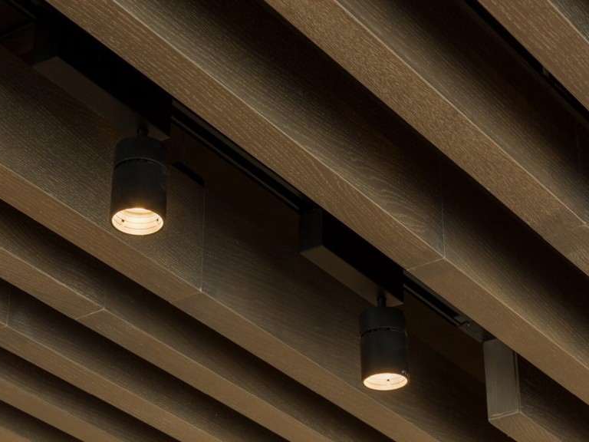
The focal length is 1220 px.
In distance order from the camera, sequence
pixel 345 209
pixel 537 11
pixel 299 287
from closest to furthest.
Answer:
pixel 537 11, pixel 345 209, pixel 299 287

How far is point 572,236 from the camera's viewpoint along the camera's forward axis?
109 inches

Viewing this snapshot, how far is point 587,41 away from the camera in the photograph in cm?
228

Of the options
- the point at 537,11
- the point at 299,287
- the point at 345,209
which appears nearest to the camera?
the point at 537,11

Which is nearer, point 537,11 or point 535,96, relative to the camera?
point 537,11

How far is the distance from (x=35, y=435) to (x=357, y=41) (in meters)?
2.11

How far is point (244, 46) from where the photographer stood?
245cm

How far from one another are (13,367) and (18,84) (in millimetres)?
1103

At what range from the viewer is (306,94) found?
259 cm

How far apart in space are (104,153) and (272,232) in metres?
0.65

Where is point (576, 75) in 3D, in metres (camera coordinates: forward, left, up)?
(2.35, -0.54, 0.28)

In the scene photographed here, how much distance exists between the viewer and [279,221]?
3307 millimetres

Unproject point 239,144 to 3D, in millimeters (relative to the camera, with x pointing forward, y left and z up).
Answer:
(2525, 113, 158)

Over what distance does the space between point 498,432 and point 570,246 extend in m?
1.11

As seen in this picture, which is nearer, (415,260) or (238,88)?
(238,88)

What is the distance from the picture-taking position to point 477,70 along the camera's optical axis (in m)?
2.55

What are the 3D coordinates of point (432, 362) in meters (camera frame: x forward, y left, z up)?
(3.65, -0.41, -0.42)

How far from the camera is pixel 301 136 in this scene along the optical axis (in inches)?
99.3

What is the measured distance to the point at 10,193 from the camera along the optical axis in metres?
2.64

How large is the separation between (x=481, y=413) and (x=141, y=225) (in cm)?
159

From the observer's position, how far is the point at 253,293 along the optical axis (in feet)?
10.2

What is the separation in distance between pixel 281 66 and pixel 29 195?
62cm

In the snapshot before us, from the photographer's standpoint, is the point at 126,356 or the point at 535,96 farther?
the point at 126,356
